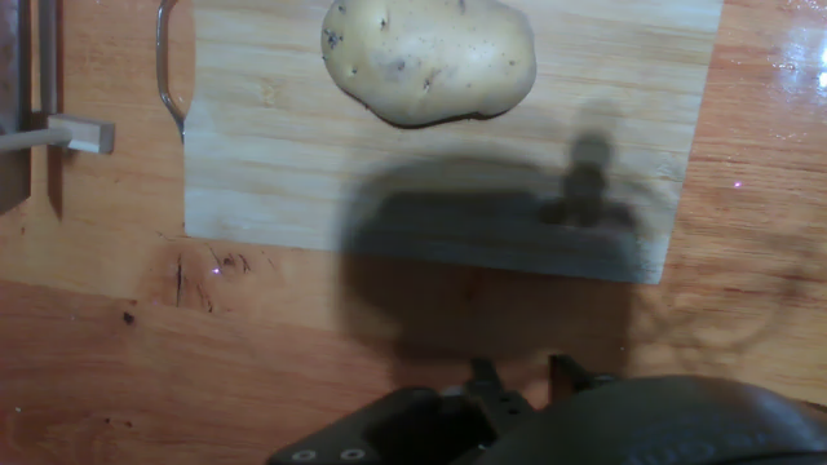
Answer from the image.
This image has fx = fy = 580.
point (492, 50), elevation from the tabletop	3 in
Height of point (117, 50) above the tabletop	0 in
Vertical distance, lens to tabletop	16 in
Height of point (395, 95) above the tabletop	3 in
